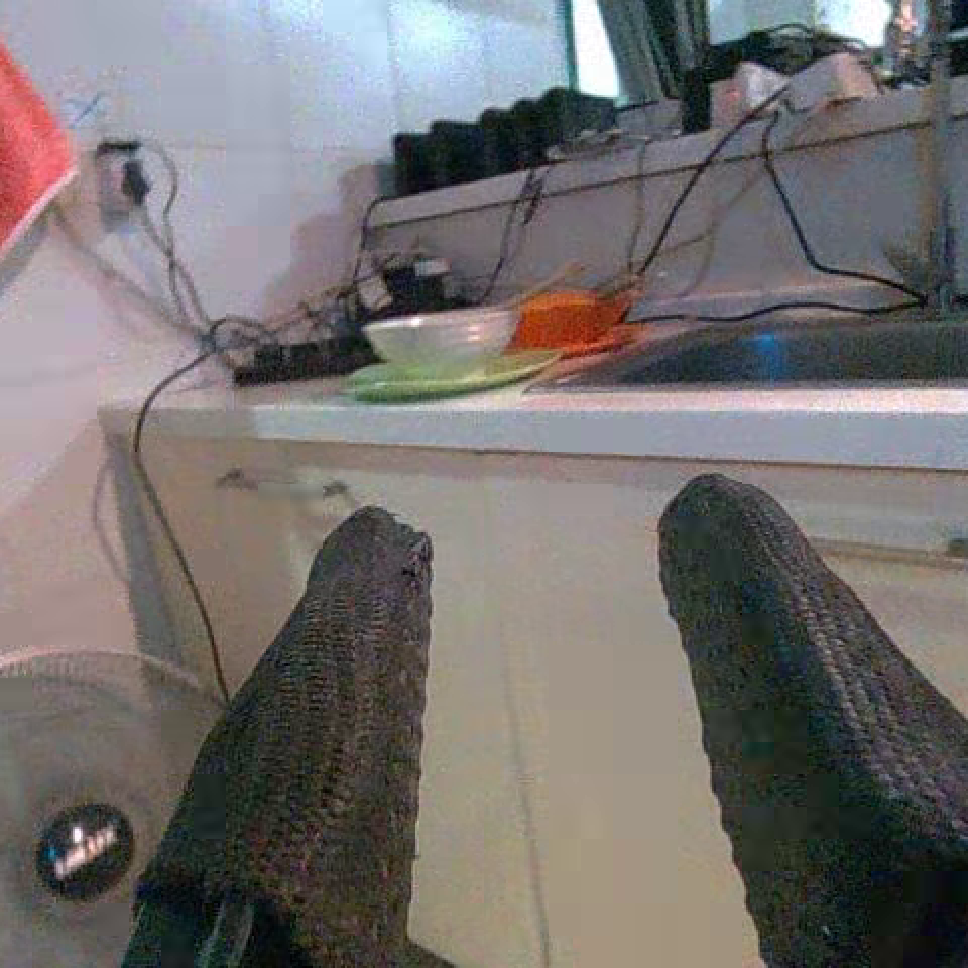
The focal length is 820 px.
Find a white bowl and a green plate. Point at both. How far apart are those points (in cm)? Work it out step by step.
White bowl: pixel (458, 337), depth ≈ 77.4 cm
Green plate: pixel (378, 384), depth ≈ 78.5 cm
Offset across the image ≈ 8.9 cm
Depth offset = 78.5 - 77.4 = 1.1 cm
Total distance = √(offset across the image² + depth offset²) = √(8.9² + 1.1²) = 9.0 cm
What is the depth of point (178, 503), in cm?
101.6
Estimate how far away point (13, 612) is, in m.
0.999
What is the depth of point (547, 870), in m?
0.810
